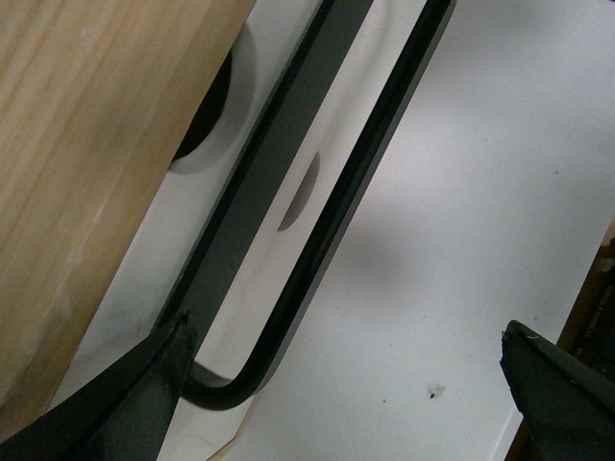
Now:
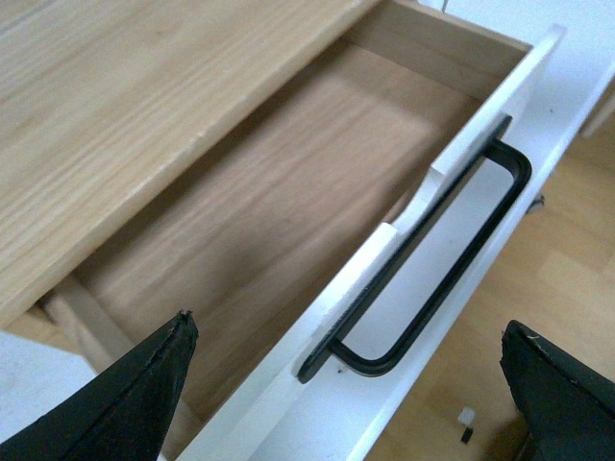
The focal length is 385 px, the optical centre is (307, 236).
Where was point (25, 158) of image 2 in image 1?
out of view
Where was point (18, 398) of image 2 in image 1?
out of view
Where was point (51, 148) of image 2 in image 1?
out of view
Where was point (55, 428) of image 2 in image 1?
on the gripper
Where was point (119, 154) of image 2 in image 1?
out of view
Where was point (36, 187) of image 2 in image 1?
out of view
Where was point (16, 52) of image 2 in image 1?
out of view
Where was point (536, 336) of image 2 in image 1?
on the gripper
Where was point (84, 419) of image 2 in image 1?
on the gripper
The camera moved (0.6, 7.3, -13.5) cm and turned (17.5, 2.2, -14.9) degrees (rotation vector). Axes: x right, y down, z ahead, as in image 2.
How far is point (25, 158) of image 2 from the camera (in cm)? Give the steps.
Same point in image 1: out of view, so can't triangulate
Estimated depth ≈ 21.6 cm
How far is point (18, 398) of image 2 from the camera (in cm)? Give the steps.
Same point in image 1: out of view, so can't triangulate
Estimated depth ≈ 36.9 cm
